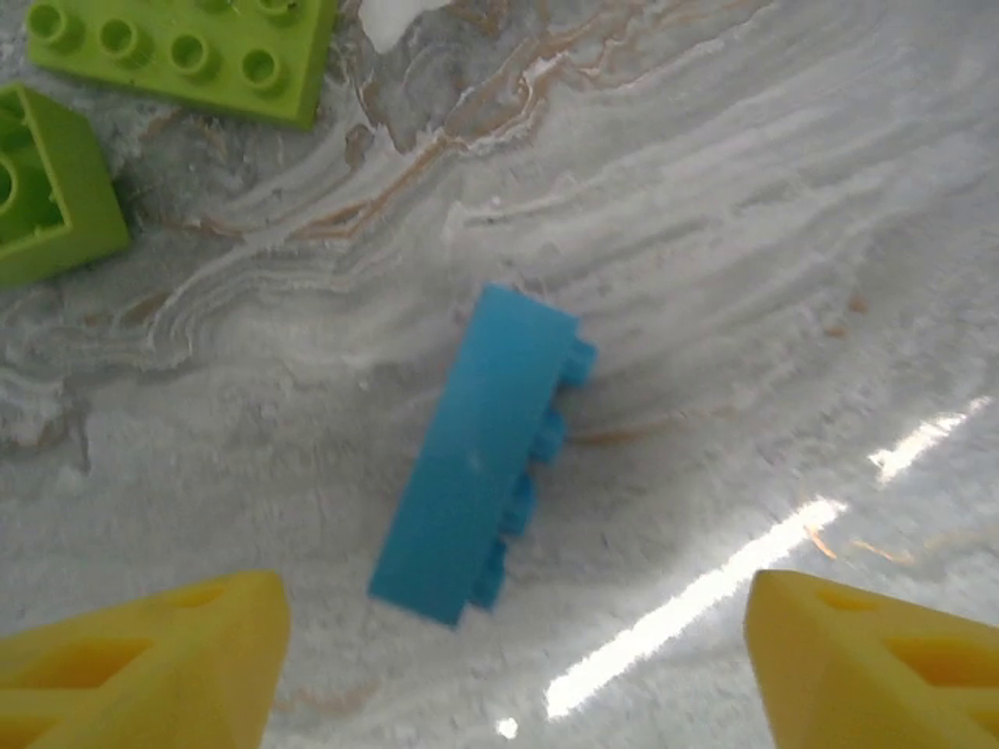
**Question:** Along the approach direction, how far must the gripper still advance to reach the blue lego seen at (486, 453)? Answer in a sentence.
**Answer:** Projected onto the approach axis, the distance from the fingertips to the blue lego seen at (486, 453) comes to 0.027m.

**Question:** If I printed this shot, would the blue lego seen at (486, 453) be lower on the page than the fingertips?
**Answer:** No.

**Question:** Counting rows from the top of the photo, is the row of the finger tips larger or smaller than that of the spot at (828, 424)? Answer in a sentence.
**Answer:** The row number is larger for the finger tips.

